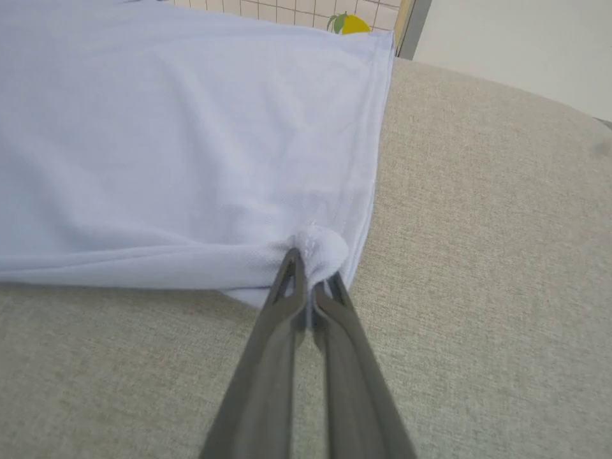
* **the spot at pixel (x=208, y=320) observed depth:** 14.8 cm.
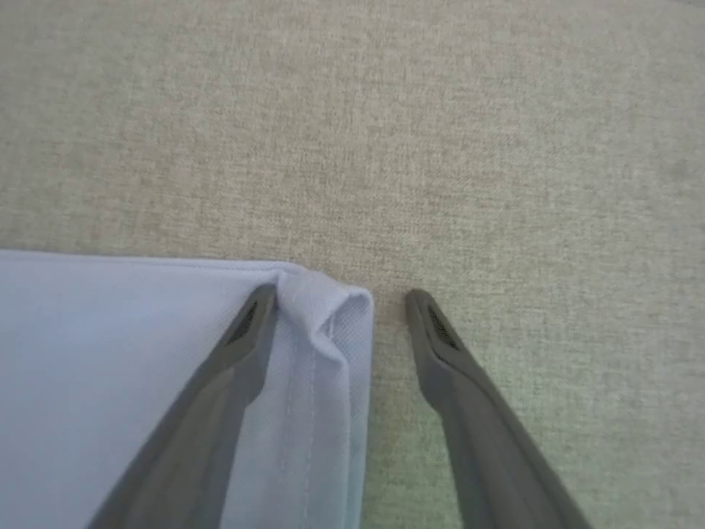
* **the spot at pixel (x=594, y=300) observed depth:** 11.3 cm.
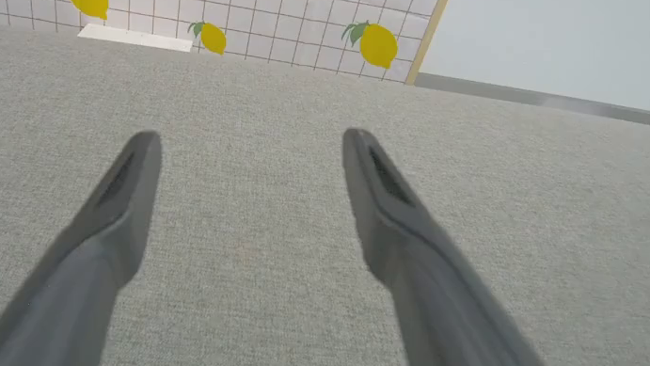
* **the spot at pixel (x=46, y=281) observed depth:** 6.7 cm.
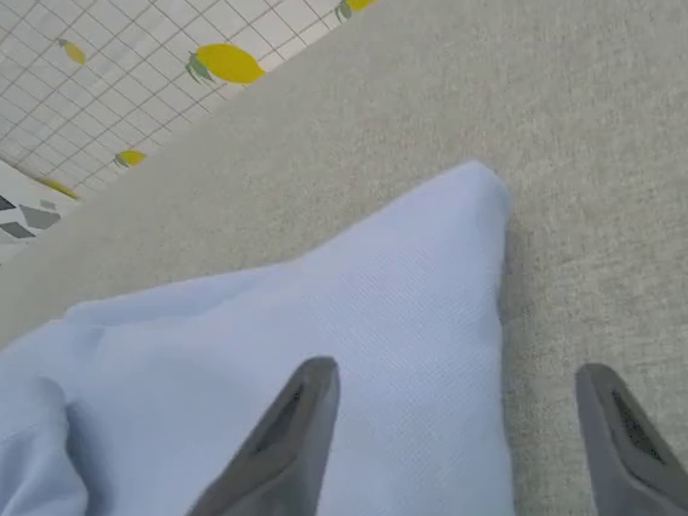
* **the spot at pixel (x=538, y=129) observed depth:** 19.7 cm.
